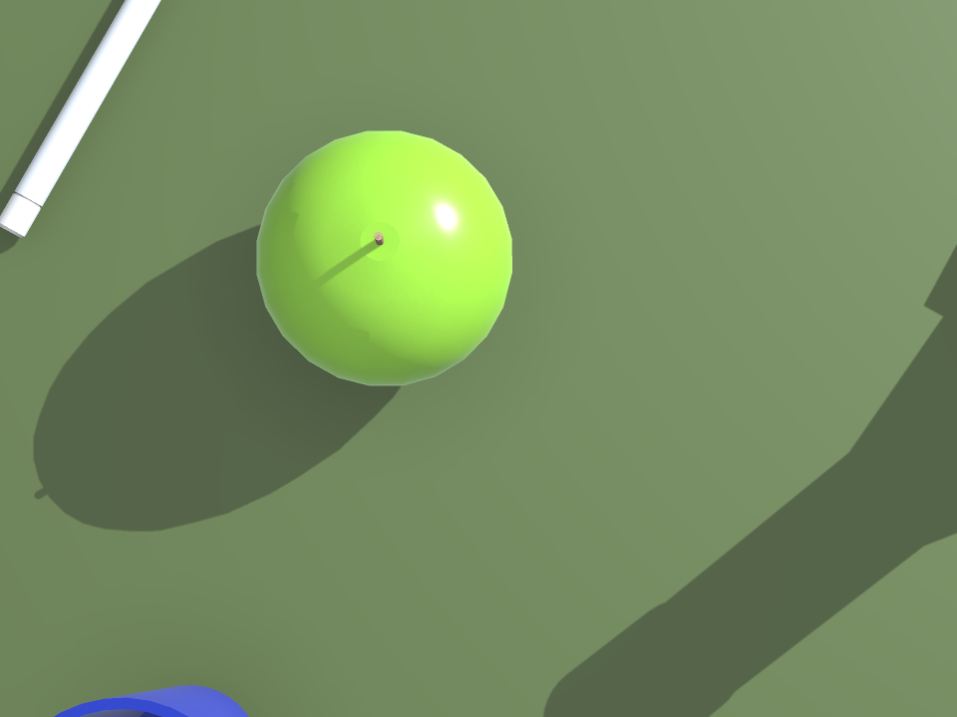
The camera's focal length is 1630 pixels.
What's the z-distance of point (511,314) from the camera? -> By my estimate, point (511,314) is 55.2 centimeters from the camera.
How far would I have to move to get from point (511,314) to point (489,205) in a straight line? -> Between point (511,314) and point (489,205), the distance is 6.3 centimeters.
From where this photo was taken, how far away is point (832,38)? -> The estimated depth of point (832,38) from the camera is 56.1 centimeters.
